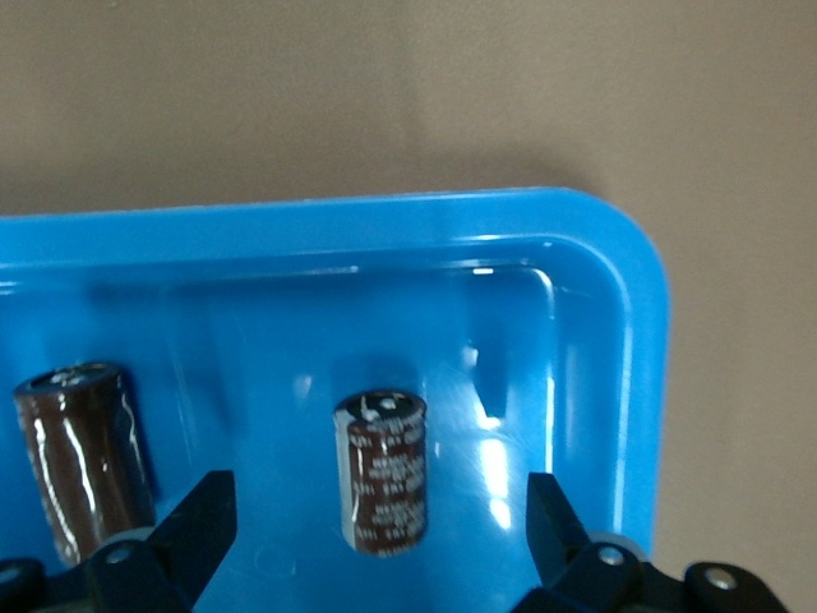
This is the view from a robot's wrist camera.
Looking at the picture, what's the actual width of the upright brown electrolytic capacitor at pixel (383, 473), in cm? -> about 2.8 cm
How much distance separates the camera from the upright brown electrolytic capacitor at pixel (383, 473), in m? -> about 0.150 m
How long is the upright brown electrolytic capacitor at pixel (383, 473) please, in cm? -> about 5.3 cm
